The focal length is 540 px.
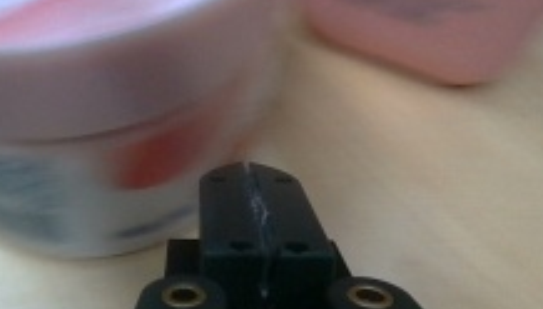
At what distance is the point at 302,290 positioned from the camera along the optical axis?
0.077 meters

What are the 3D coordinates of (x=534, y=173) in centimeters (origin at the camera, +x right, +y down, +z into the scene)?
(7.0, 0.5, 15.9)

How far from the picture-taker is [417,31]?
0.161m

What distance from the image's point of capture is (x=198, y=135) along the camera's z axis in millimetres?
106

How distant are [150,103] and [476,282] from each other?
0.304 ft

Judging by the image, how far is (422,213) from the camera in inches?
5.77

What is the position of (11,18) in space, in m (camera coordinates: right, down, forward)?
(-0.038, -0.020, 0.075)

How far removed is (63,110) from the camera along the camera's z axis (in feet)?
0.268

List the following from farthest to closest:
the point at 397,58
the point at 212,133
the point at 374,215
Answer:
the point at 397,58 → the point at 374,215 → the point at 212,133

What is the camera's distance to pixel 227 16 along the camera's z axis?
0.088 meters

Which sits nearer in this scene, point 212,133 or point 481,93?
point 212,133

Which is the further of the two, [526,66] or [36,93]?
[526,66]

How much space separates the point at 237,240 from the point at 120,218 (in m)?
0.043

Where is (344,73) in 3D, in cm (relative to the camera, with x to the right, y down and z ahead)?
(2.2, -2.5, 17.3)

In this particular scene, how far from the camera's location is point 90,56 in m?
0.076

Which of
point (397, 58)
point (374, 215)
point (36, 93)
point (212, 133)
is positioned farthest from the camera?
point (397, 58)

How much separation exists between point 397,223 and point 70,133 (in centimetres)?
8.9

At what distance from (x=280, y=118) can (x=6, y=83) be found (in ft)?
0.309

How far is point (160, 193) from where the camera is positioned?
0.369 ft

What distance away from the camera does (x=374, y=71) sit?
175 mm

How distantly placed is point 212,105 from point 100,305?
0.181ft

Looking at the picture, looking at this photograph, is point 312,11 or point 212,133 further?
point 312,11

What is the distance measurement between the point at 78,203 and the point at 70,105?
0.029 meters
